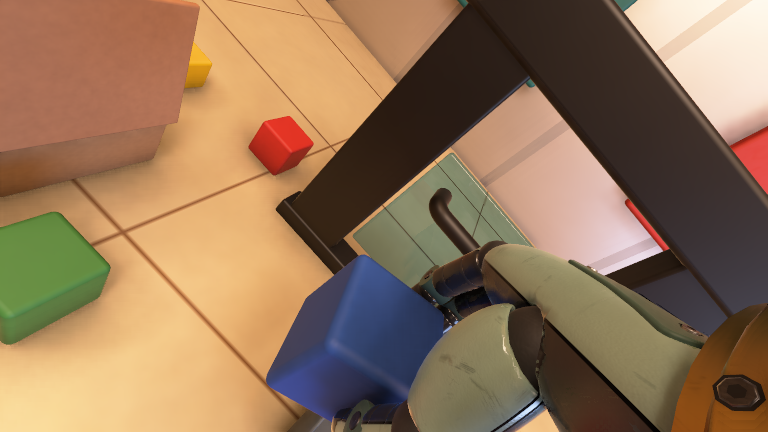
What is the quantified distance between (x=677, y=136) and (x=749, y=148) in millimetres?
762

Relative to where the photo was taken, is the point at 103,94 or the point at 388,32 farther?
the point at 388,32

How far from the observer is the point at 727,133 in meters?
0.711

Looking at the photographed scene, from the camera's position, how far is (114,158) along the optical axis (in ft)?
0.877

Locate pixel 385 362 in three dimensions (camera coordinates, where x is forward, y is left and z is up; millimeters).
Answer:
(106, -1, -49)

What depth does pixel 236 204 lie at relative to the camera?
343mm

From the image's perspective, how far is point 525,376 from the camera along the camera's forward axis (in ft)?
0.222

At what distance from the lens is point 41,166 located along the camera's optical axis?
0.222 m

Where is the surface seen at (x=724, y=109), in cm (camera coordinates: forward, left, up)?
(69.7, -74.9, 23.4)

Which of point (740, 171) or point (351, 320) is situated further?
point (740, 171)

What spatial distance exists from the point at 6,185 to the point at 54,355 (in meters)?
0.120

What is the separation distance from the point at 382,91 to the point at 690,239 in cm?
71.8

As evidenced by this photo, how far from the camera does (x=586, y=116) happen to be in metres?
0.220

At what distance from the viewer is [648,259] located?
26.6 cm

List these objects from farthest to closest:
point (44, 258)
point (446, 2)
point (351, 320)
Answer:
point (446, 2) → point (44, 258) → point (351, 320)

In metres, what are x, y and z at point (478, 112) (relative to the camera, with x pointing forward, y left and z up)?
(0.248, -0.074, 0.081)

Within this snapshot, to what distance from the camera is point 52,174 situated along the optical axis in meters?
0.234

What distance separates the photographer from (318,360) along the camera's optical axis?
10.2cm

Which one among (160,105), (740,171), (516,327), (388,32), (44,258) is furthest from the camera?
(388,32)

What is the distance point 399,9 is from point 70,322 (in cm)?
94.7

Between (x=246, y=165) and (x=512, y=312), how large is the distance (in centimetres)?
37.3

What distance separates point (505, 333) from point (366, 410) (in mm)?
60

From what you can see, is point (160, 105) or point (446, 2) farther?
point (446, 2)
